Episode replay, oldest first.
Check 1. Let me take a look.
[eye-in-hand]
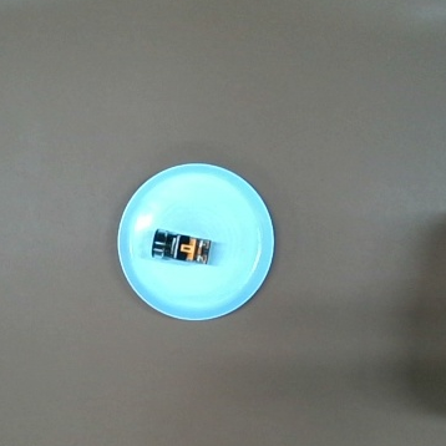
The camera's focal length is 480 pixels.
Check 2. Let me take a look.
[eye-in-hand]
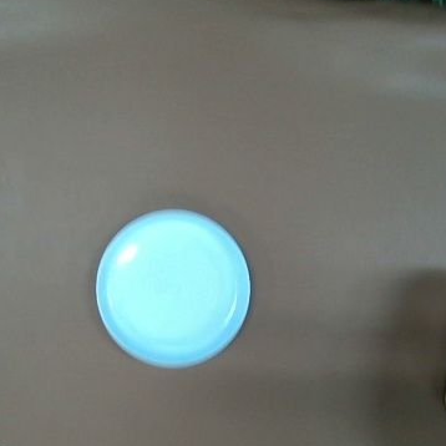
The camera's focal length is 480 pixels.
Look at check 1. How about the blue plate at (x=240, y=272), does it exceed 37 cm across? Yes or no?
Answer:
no
